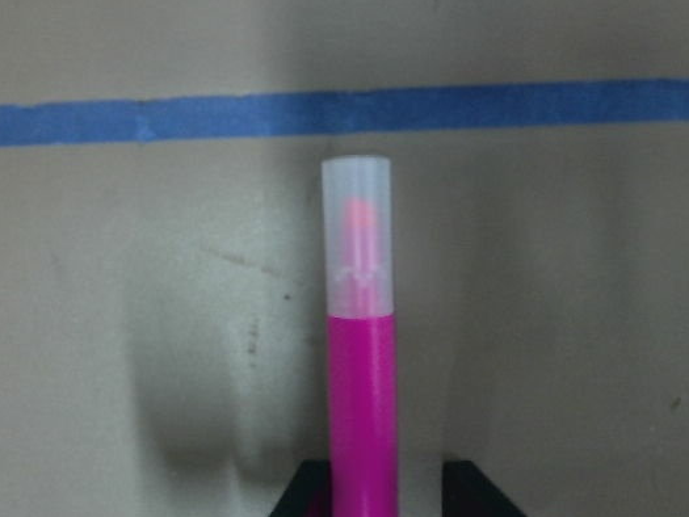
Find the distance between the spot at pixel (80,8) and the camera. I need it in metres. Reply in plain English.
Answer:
The camera sees the spot at pixel (80,8) at a depth of 0.145m.
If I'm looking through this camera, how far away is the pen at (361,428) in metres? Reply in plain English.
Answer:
The depth at the pen at (361,428) is 0.136m.
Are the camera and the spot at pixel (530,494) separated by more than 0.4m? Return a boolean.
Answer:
false
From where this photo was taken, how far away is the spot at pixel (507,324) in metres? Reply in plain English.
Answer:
The distance between the camera and the spot at pixel (507,324) comes out to 0.148m.
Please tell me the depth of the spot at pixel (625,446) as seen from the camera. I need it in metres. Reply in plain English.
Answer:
The camera sees the spot at pixel (625,446) at a depth of 0.150m.
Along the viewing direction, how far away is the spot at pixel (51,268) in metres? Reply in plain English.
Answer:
The spot at pixel (51,268) lies at roughly 0.147m from the camera.
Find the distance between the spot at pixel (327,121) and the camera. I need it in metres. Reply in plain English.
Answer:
The depth at the spot at pixel (327,121) is 0.146m.
